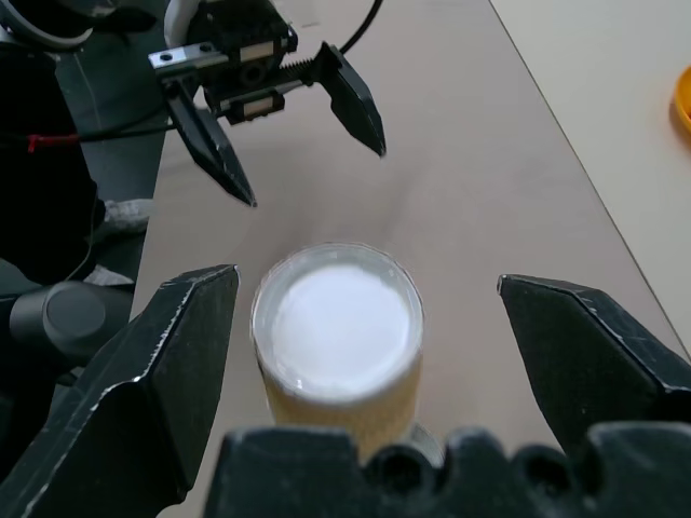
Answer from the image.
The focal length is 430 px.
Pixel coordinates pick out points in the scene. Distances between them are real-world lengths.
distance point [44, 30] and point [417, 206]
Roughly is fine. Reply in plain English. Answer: From point [44, 30] to point [417, 206] it is 30 centimeters.
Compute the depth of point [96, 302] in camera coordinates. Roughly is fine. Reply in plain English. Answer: The depth of point [96, 302] is 44 centimeters.
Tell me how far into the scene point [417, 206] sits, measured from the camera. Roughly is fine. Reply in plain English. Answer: The camera is separated from point [417, 206] by 36 centimeters.
